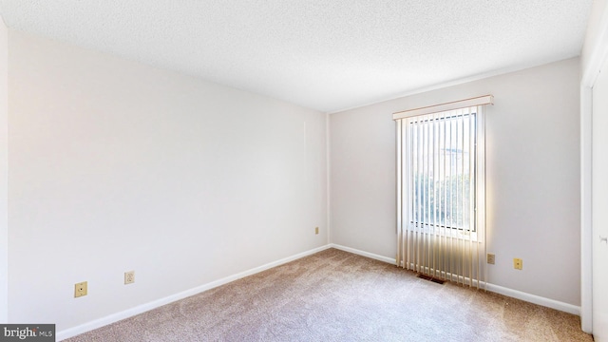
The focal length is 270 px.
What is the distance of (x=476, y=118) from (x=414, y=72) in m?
0.82

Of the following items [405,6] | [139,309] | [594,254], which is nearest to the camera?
[405,6]

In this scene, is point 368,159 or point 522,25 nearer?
point 522,25

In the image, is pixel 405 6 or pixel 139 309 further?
pixel 139 309

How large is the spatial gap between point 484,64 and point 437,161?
1076mm

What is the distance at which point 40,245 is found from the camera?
6.40 feet

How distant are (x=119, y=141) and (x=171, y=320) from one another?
5.27ft

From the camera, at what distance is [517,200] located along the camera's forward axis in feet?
8.48

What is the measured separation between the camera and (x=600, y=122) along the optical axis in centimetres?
173

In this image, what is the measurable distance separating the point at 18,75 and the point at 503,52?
3744 millimetres

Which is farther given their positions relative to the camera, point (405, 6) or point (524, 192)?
point (524, 192)

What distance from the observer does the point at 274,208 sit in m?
3.58

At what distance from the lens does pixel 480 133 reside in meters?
2.75

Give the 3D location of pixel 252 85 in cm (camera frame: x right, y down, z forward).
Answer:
(-60, -99, 308)

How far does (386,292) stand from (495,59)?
2457mm

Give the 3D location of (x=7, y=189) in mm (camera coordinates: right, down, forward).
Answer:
(-2032, 127, 1814)

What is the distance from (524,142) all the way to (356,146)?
6.43 feet

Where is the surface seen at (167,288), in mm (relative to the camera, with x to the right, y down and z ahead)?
(-1327, 1142, 2580)

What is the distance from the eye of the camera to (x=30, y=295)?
1.92 m

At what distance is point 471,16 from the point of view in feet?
5.74

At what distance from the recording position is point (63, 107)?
2043 mm

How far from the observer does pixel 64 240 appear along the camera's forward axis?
2041 millimetres

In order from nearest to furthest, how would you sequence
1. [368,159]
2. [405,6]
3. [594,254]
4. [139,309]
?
[405,6], [594,254], [139,309], [368,159]
